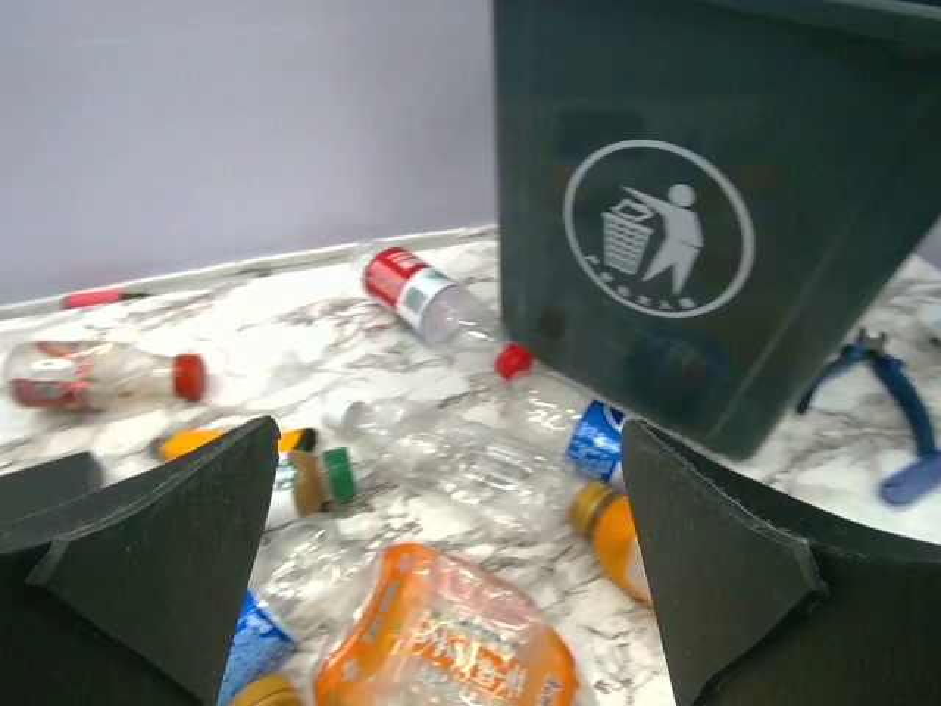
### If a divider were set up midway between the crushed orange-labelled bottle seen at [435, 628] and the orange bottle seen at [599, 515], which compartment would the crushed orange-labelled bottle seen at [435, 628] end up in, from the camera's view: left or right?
left

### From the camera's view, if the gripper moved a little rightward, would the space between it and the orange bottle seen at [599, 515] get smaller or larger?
smaller

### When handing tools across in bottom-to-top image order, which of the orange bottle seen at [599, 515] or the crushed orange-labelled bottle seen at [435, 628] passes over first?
the crushed orange-labelled bottle

